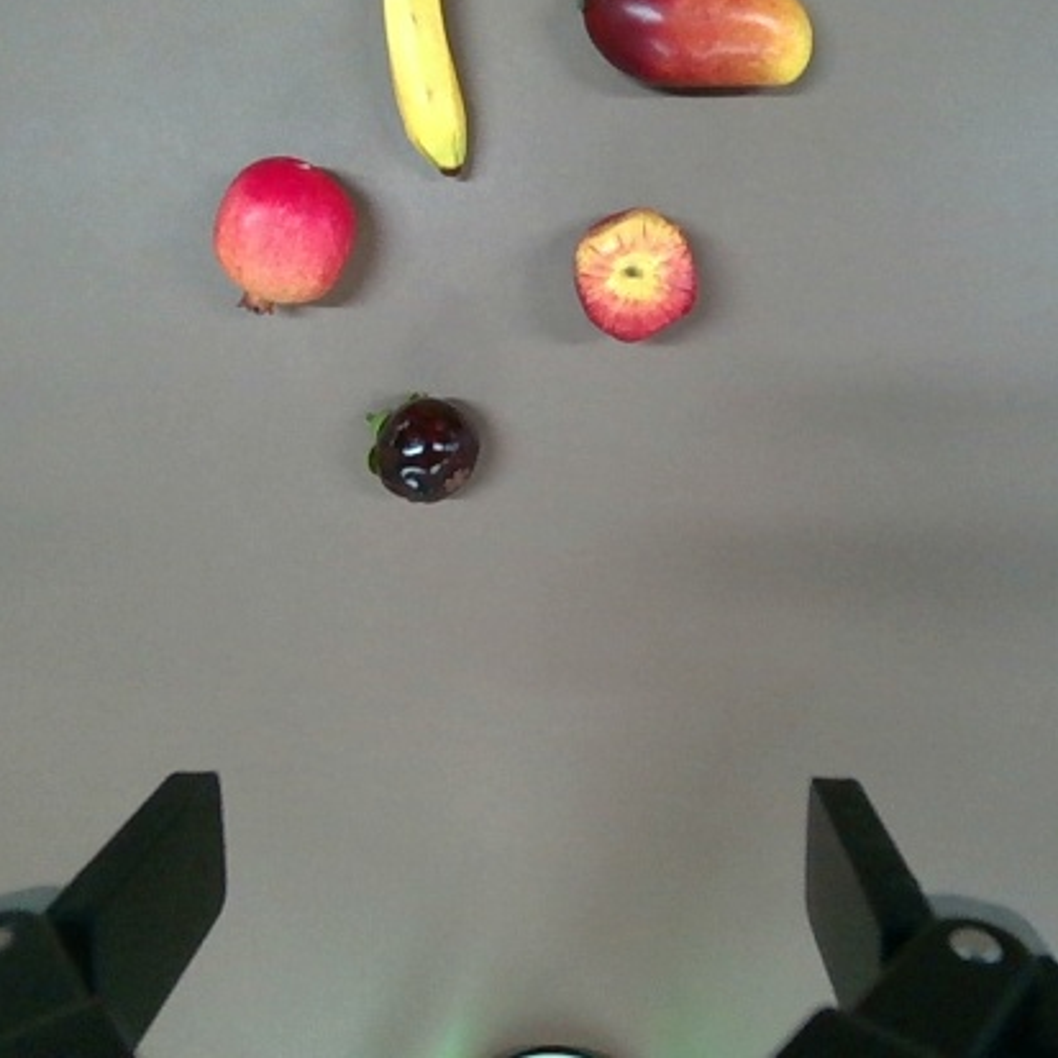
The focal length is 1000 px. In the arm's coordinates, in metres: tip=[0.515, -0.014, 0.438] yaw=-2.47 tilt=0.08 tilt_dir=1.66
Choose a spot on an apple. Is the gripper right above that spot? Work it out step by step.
Apple: at (636, 277)
Spot straight below the gripper: (593, 441)
Offset right in the picture ≈ 0.027 m
Offset up in the picture ≈ 0.096 m
Picture right, in the arm's axes = (cos(yaw), sin(yaw)) = (cos(-2.47), sin(-2.47)) = (-0.783, -0.622)
Picture up, in the arm's axes = (-sin(yaw), cos(yaw)) = (0.622, -0.783)
Move = offset right × picture right + offset up × picture up = 0.027 × (-0.783, -0.622) + 0.096 × (0.622, -0.783) = (0.039, -0.092) m
New position = tip + move = (0.515, -0.014) + (0.039, -0.092) = (0.554, -0.106) m
Distance to move = √(0.039² + (-0.092)²) = 0.100 m
Lined up (within 0.02 m)? 0.100 ≥ 0.02, so no
